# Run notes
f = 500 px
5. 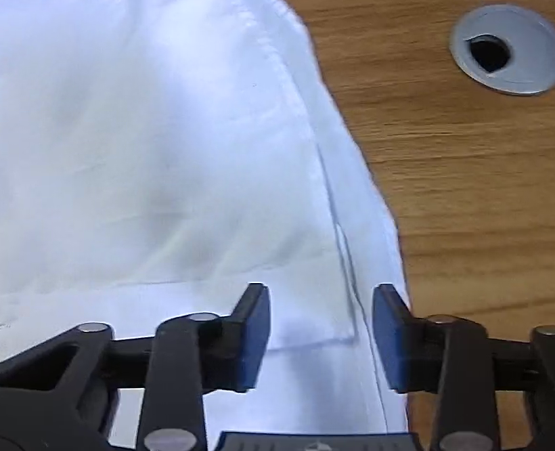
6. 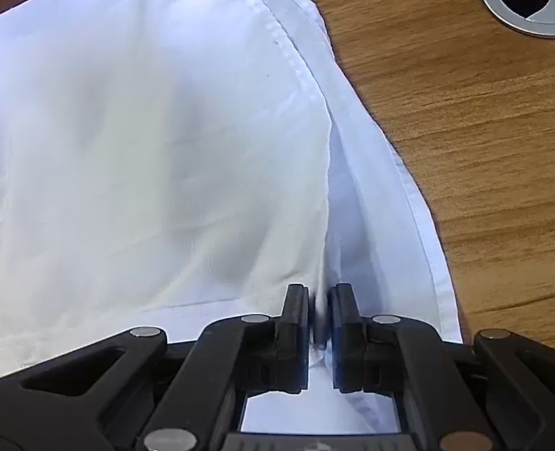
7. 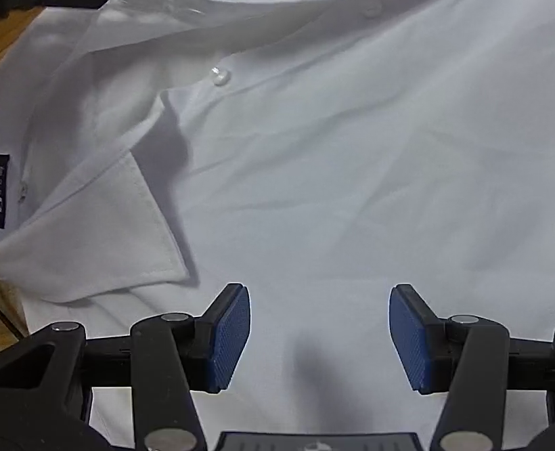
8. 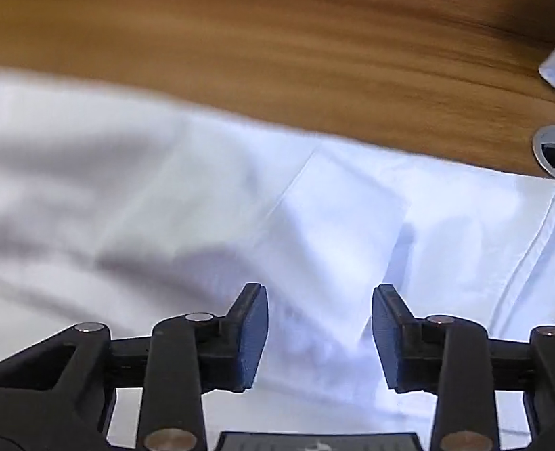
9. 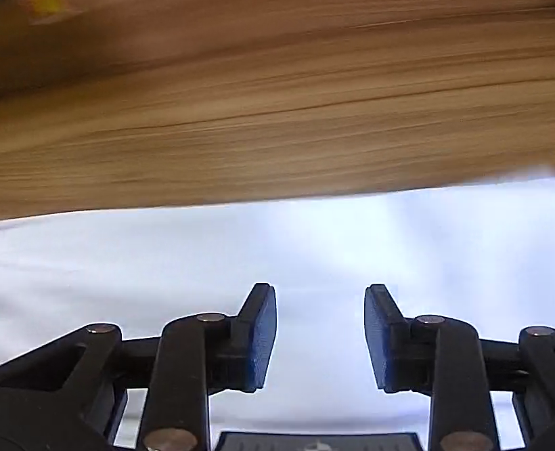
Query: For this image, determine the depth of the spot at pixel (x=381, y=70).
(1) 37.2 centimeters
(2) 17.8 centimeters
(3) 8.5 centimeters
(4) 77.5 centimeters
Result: (1) 37.2 centimeters
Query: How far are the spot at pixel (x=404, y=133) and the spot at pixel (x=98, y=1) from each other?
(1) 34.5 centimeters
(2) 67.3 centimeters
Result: (1) 34.5 centimeters
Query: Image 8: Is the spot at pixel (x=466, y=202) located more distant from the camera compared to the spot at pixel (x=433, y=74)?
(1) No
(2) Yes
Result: (1) No
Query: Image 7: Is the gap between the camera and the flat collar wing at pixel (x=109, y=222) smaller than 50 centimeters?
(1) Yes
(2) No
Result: (1) Yes
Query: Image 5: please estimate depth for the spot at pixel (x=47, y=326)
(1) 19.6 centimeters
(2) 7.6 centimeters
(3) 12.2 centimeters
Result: (1) 19.6 centimeters
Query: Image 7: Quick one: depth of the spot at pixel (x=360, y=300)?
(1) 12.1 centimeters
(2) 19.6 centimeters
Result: (2) 19.6 centimeters
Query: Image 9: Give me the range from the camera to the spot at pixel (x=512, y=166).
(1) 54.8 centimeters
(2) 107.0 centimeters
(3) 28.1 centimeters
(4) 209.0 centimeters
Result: (3) 28.1 centimeters
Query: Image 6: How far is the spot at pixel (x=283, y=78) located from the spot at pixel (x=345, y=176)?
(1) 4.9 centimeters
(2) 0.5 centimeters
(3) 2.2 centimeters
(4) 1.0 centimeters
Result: (1) 4.9 centimeters
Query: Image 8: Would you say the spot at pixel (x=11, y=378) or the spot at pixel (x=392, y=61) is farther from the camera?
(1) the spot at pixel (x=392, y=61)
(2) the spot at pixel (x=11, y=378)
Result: (1) the spot at pixel (x=392, y=61)
